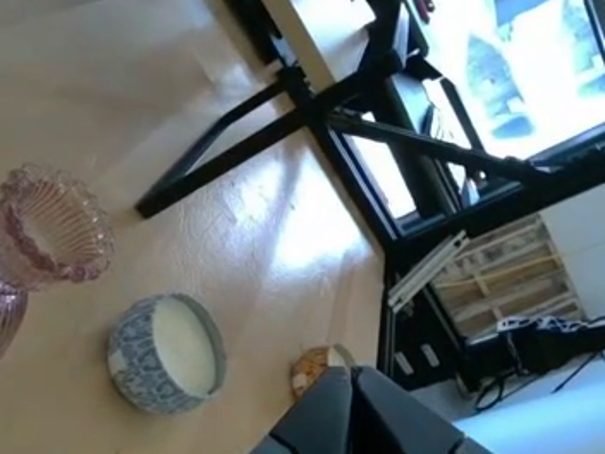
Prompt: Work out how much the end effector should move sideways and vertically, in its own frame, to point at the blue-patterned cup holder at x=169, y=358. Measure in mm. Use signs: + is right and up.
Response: (-72, -68)

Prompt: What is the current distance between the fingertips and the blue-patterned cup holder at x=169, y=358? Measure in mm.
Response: 178

